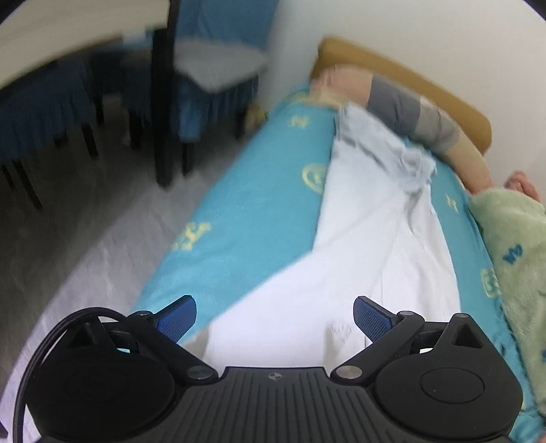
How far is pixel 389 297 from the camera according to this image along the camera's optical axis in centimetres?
31.0

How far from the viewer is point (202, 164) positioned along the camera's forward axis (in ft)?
3.360

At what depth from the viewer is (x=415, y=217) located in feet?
1.357

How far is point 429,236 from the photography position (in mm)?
400

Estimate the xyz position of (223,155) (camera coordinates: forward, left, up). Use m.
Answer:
(1.086, 0.245, 0.365)

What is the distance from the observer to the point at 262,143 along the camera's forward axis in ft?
1.549

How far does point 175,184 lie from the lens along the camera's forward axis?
3.046 ft

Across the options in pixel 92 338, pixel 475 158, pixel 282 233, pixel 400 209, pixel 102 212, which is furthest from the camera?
pixel 102 212

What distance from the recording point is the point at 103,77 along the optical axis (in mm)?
828

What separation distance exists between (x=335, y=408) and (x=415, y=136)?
0.817m

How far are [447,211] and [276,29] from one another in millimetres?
1097

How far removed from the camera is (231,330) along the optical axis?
239mm

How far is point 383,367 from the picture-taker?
6.4cm

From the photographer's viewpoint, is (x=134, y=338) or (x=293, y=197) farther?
(x=293, y=197)

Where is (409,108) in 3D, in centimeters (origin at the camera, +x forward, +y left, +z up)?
(63.2, -40.5, 39.2)

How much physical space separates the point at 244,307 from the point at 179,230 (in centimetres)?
64.1

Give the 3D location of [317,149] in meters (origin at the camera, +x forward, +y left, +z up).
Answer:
(0.494, -0.082, 0.177)

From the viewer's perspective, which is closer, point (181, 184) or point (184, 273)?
point (184, 273)

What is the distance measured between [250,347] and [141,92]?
89.3 centimetres

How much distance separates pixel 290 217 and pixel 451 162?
63.9cm

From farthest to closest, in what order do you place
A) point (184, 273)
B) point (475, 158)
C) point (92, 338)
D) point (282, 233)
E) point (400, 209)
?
point (475, 158) > point (400, 209) > point (282, 233) > point (184, 273) > point (92, 338)

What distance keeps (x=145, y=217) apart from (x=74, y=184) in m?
0.433
